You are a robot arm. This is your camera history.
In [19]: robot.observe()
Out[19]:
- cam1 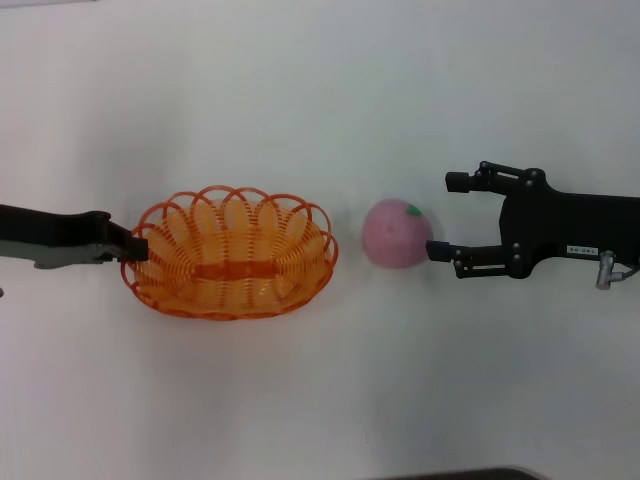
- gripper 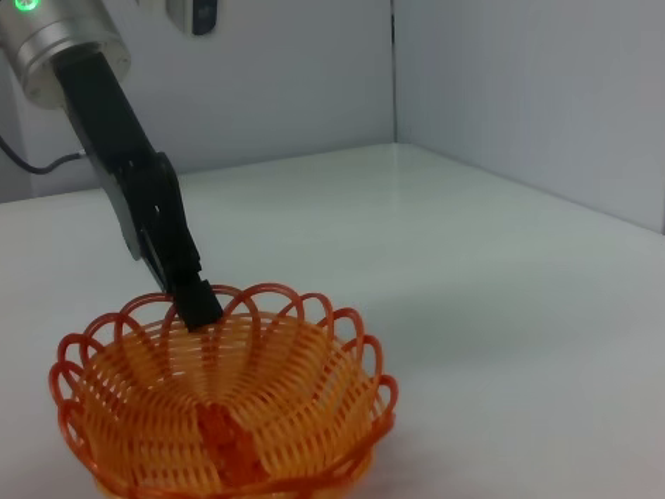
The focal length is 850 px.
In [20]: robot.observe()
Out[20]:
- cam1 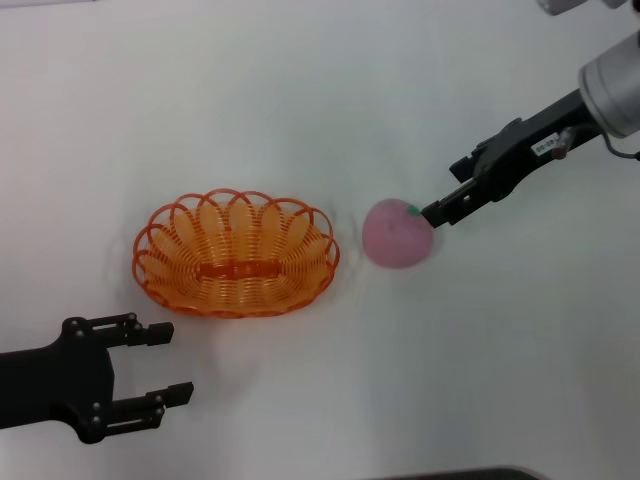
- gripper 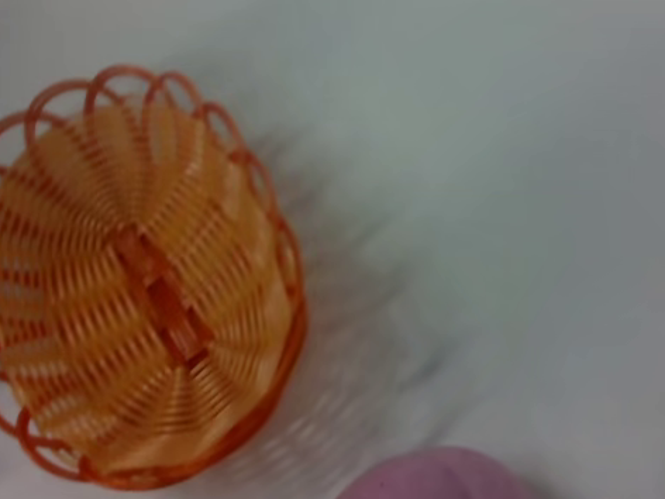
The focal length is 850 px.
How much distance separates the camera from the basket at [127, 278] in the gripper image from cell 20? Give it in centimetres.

32.8 cm.

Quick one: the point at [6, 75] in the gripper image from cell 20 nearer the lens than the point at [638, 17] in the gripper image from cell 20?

No.

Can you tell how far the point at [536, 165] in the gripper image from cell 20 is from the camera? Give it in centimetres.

30.6 cm.

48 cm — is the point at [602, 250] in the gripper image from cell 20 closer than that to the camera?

Yes.

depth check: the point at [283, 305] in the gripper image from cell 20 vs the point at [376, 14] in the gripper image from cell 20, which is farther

The point at [376, 14] in the gripper image from cell 20.

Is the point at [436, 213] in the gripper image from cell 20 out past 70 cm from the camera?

No.

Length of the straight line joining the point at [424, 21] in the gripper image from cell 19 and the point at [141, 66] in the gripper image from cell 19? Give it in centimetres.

28.7 cm.

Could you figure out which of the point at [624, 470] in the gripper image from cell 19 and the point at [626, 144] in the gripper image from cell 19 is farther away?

The point at [626, 144] in the gripper image from cell 19.

